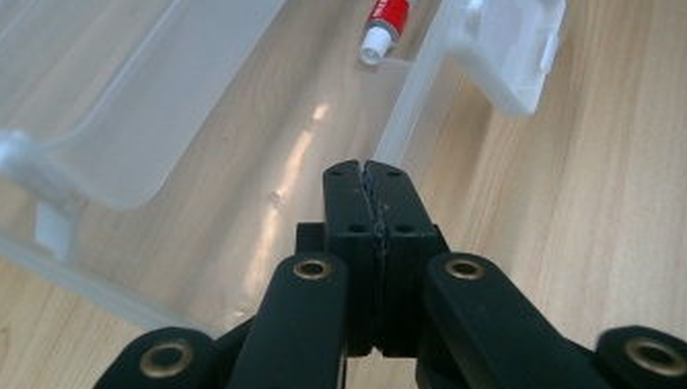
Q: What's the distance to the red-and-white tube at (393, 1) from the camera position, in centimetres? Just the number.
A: 26.3
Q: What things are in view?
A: A black gripper, a clear plastic box with its lid open, and a red tube with a white cap on a wooden surface.
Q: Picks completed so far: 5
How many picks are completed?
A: 5 picks
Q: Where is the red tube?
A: The red tube is in the clear plastic box.
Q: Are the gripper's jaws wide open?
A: No, they're closed.
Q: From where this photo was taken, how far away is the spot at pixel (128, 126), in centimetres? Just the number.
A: 27.5
